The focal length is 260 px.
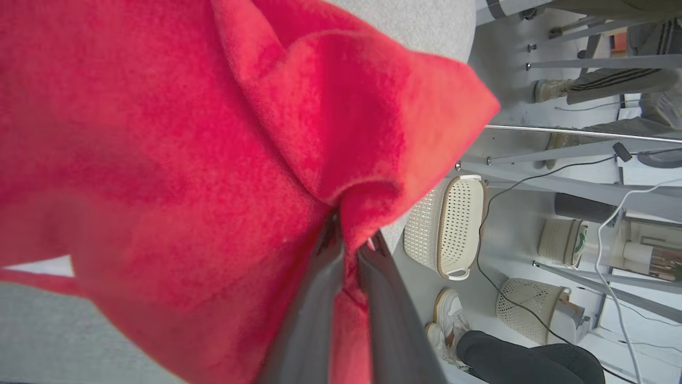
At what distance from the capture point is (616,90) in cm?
110.9

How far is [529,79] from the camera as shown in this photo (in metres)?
1.38

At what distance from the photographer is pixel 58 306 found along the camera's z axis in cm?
12.4

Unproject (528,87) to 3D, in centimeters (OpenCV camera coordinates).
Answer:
(102.2, -55.8, 137.8)

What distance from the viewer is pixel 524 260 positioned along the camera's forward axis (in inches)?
63.89

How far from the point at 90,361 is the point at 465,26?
15.77 inches

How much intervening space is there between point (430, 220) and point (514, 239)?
3.377 feet

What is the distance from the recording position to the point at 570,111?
66.34 inches

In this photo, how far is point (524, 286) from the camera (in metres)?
1.51

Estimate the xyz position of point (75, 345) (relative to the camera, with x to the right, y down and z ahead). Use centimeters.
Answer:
(-14.3, 8.4, 13.3)

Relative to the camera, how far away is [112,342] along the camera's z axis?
142 millimetres

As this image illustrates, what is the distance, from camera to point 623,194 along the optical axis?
0.64 m

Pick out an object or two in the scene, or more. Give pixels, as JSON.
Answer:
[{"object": "garment", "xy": [186, 133]}]
